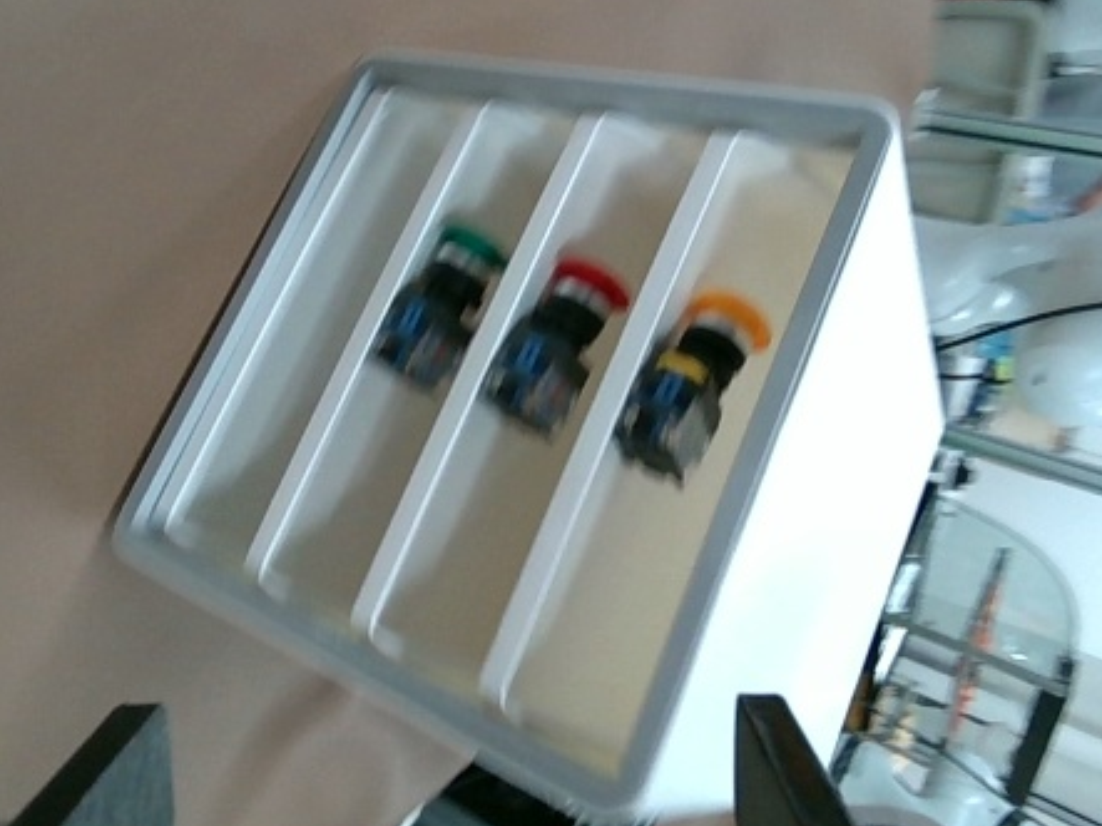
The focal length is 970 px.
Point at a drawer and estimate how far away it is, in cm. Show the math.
Location: (809, 309)
Edges: (421, 727), (765, 87)
Span in pixels = √((765 − 421)² + (727 − 87)²) = 727 px
Physical span ≈ 28.7 cm
Distance from the camera = focal length × physical span / span in pixels = 970 × 28.7 / 727 = 38.3 cm
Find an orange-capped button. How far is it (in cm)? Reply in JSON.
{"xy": [692, 381], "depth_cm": 39.0}
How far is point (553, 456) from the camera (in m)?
0.429
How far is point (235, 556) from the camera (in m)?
0.447
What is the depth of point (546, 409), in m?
0.421
